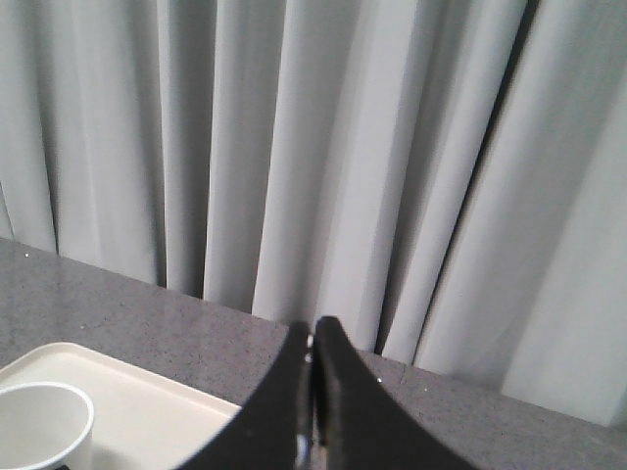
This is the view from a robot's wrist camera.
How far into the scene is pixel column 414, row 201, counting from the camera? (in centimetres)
60.4 centimetres
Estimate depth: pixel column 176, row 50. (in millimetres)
629 millimetres
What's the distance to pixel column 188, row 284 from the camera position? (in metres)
0.763 metres
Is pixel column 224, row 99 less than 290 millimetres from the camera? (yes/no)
No
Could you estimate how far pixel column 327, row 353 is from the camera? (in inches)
3.7 inches
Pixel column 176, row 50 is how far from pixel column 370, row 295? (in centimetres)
40.7 centimetres
